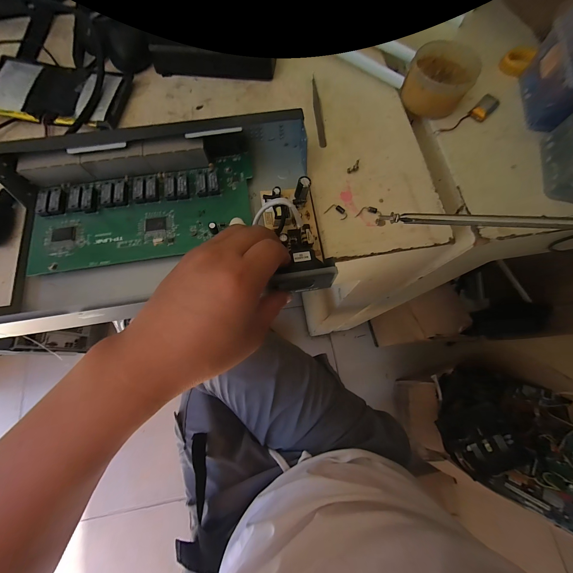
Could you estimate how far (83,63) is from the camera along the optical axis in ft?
1.03

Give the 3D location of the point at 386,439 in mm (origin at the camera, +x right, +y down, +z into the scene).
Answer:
(153, 233, 381)

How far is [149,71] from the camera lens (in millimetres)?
314

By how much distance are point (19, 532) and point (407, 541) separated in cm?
27.2

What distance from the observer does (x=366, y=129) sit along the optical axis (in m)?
0.29

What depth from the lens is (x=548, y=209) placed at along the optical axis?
27.6 cm

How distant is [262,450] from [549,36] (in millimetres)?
626

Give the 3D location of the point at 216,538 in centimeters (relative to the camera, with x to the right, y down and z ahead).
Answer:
(-9.3, 33.4, 33.2)

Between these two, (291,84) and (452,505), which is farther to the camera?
(452,505)

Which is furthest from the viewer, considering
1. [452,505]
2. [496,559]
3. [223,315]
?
[452,505]

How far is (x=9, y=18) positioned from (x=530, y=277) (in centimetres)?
114.7

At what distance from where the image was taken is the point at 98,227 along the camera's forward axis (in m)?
0.25

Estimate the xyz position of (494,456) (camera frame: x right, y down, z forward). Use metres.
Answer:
(0.516, 0.422, 0.622)

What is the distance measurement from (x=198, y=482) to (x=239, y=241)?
36.4cm

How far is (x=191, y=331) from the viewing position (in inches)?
5.55

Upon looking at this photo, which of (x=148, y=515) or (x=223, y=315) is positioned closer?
(x=223, y=315)

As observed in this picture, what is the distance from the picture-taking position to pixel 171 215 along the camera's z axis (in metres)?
0.25

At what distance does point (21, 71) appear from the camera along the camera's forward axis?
0.929 ft

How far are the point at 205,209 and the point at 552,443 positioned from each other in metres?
0.95

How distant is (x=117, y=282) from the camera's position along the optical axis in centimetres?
23.6

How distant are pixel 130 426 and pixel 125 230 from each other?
18.4cm

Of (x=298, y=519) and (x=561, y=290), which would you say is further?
(x=561, y=290)

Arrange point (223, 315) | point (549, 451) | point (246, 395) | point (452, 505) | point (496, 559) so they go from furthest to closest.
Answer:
point (452, 505)
point (549, 451)
point (246, 395)
point (496, 559)
point (223, 315)
